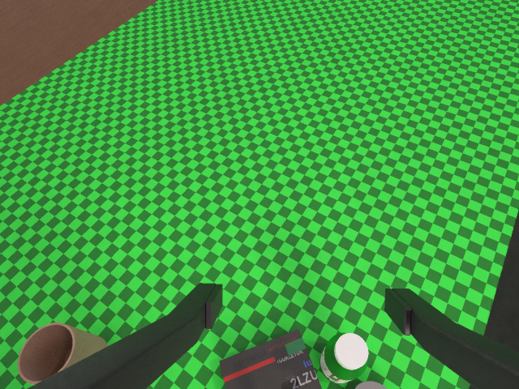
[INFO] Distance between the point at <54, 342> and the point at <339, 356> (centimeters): 35
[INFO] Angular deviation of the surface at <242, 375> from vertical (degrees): 90
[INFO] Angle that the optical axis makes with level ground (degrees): 57
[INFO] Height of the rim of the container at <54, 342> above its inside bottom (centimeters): 8
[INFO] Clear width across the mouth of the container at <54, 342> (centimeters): 6
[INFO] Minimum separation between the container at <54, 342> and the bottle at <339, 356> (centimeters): 28
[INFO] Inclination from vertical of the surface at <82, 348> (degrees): 1
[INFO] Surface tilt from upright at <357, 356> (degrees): 90
